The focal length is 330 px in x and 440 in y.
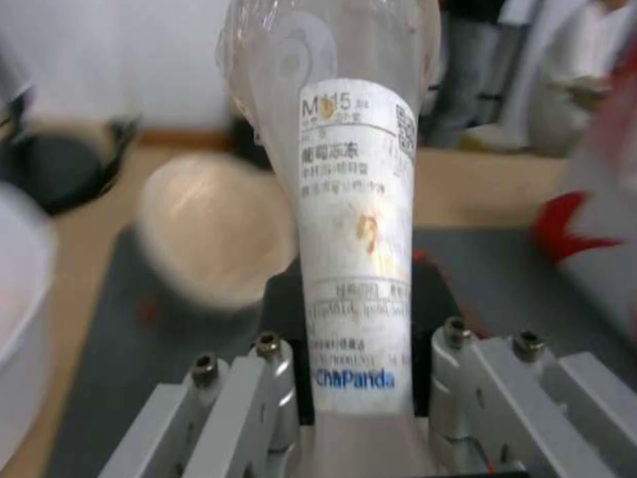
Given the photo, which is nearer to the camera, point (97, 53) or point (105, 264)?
point (105, 264)

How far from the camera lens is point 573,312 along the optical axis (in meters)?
0.497

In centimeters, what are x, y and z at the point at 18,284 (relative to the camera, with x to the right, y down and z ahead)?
(-24.6, 2.8, 27.4)

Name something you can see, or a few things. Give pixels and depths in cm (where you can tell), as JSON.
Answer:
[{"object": "beige bowl", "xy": [211, 230], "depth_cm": 42.6}, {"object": "cup", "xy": [355, 219]}]

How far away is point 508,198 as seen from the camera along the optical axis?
2.303ft

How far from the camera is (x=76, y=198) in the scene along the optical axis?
468 millimetres

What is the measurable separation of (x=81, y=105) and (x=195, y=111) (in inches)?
7.18

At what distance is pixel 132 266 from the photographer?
41.9cm

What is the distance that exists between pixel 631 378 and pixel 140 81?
2.532 feet

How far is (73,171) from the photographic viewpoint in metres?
0.494

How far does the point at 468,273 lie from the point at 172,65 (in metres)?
0.528

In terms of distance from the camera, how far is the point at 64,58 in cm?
53.1

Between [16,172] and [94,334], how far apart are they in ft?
0.832

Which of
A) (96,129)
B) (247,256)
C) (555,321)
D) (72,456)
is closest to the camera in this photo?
(72,456)

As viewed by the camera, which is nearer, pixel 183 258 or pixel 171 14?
pixel 183 258

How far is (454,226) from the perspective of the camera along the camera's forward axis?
0.602m

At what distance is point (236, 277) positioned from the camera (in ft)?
1.256

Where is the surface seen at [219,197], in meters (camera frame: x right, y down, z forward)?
(-0.127, -0.039, 0.433)
